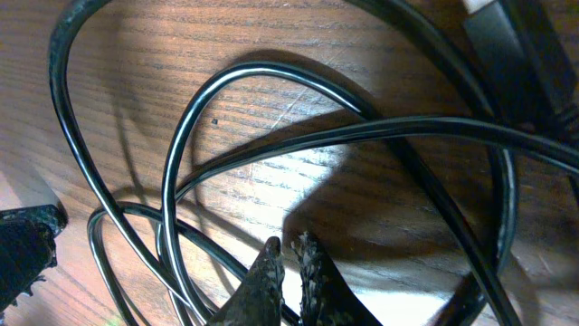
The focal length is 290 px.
Prompt: Who is nearer to the camera, the large black plug at pixel <507, 44> or the spot at pixel <253, 285>?
Response: The large black plug at pixel <507, 44>

Prompt: which is deeper the spot at pixel <97, 311> or the spot at pixel <77, 68>
Response: The spot at pixel <97, 311>

Prompt: How far into the scene is the spot at pixel <90, 80>, counting from the camera in cm? Round it.
Response: 11 centimeters

